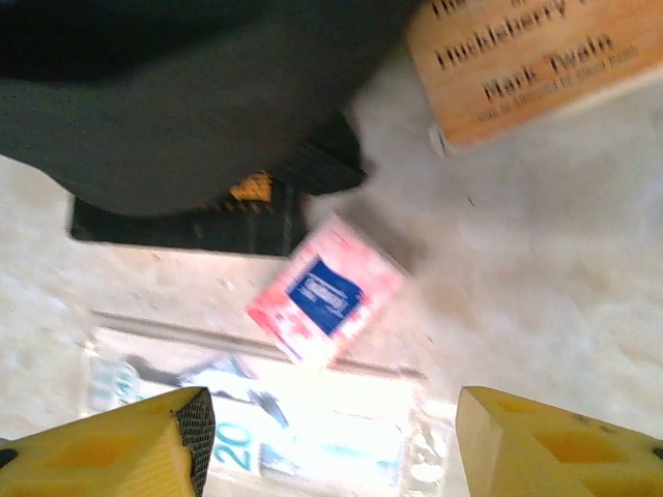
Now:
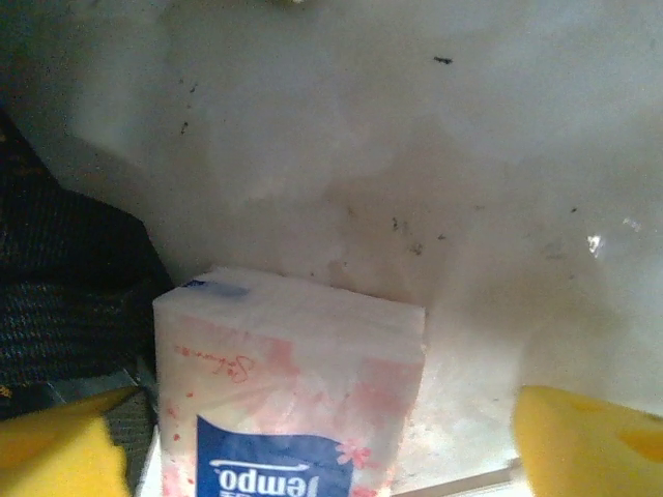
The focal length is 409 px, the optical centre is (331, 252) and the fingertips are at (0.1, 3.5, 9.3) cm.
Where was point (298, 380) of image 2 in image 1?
[366, 263]
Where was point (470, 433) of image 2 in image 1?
[395, 346]
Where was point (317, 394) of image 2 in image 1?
[368, 270]
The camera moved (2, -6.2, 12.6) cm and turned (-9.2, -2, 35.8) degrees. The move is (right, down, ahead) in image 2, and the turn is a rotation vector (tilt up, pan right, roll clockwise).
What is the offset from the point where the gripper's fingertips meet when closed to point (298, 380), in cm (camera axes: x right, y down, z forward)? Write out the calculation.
In image 1: (366, 263)
Lens distortion: small
With the camera's turn undone = (366, 263) rotated by (9.2, 2, -35.8) degrees = (360, 174)
Shift in y = 174 - 380 = -206 px
Pixels from centre = 174 - 252 = -78 px
Depth = (focal length * move down - pixels from centre * move ahead) / shift = (409 * (-6.2) - (-78) * 12.6) / (-206) = (-2535.8 - (-982.8)) / (-206) = -1553 / (-206) = 7.5 cm
Right of the camera = (x - centre x) * depth / focal length = (298 - 331) * 7.5 / 409 = -0.6 cm
Down from the camera = (y - centre y) * depth / focal length = (380 - 252) * 7.5 / 409 = 2.3 cm
Offset = (right, down, depth) - fingertips = (-0.6, 2.3, 7.5) - (0.1, 3.5, 9.3) = (-0.7, -1.2, -1.8) cm
Is that point where the fingertips would close? no
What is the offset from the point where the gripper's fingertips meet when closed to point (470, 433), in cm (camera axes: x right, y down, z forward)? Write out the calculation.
In image 1: (395, 346)
Lens distortion: small
With the camera's turn undone = (395, 346) rotated by (9.2, 2, -35.8) degrees = (431, 225)
Shift in y = 225 - 433 = -208 px
Pixels from centre = 225 - 252 = -27 px
Depth = (focal length * move down - pixels from centre * move ahead) / shift = (409 * (-6.2) - (-27) * 12.6) / (-208) = (-2535.8 - (-340.2)) / (-208) = -2195.6 / (-208) = 10.6 cm
Right of the camera = (x - centre x) * depth / focal length = (470 - 331) * 10.6 / 409 = 3.6 cm
Down from the camera = (y - centre y) * depth / focal length = (433 - 252) * 10.6 / 409 = 4.7 cm
Offset = (right, down, depth) - fingertips = (3.6, 4.7, 10.6) - (0.1, 3.5, 9.3) = (3.5, 1.2, 1.3) cm
Is that point where the fingertips would close? maybe
